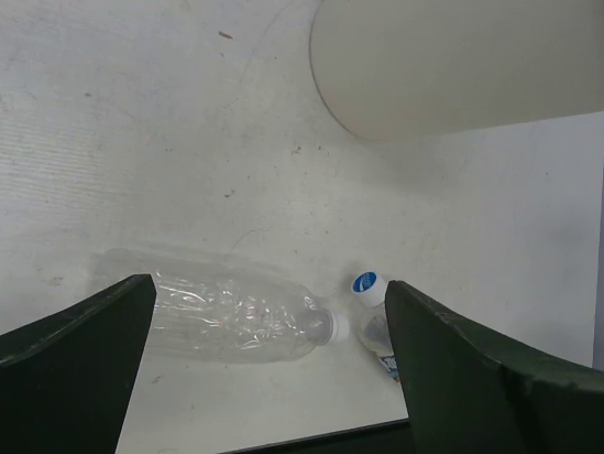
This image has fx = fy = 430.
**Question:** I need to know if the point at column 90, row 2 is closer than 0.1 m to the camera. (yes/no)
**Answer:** No.

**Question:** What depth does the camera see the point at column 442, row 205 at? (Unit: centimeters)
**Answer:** 51.0 cm.

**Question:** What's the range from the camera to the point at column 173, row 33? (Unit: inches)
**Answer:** 12.9 in.

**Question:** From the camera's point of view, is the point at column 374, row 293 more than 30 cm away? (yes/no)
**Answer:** Yes.

